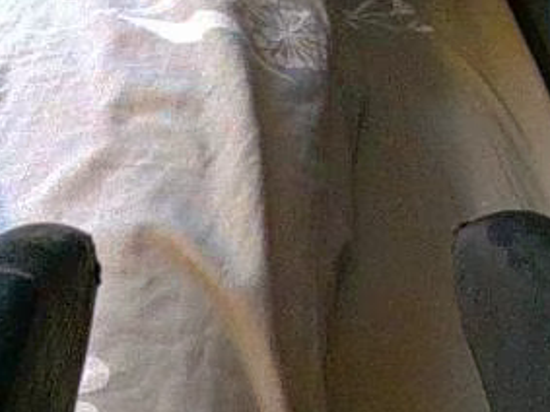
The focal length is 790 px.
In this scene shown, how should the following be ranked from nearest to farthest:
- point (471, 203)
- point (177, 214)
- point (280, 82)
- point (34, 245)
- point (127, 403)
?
point (34, 245) → point (127, 403) → point (177, 214) → point (280, 82) → point (471, 203)

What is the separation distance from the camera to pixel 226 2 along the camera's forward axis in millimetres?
414

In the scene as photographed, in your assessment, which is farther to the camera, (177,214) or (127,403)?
(177,214)

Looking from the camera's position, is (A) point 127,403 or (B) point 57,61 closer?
(A) point 127,403

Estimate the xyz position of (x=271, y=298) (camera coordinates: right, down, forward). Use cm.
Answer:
(-0.2, 3.4, 28.9)

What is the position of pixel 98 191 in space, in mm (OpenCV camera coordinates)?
(-75, -6, 329)

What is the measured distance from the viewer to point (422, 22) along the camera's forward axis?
625 millimetres

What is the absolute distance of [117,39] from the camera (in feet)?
1.347

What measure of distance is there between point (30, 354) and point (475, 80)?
54.4 centimetres

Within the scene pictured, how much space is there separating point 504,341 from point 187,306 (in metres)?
0.204

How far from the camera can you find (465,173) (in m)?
0.513

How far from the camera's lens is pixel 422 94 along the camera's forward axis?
568 millimetres

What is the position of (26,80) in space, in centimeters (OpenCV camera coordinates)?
(-12.8, -6.3, 39.9)

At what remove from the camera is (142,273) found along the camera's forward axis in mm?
293

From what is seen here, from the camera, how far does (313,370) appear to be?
30.4 cm

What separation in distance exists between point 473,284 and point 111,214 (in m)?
0.237

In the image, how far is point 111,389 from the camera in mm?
258

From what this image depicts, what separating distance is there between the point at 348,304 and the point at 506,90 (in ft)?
0.755

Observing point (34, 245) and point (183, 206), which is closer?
point (34, 245)

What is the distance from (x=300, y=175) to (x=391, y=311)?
0.386ft

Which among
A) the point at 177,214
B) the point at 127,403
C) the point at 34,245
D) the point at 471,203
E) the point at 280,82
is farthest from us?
the point at 471,203

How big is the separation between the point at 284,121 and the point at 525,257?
0.957ft

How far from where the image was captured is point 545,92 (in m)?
0.558
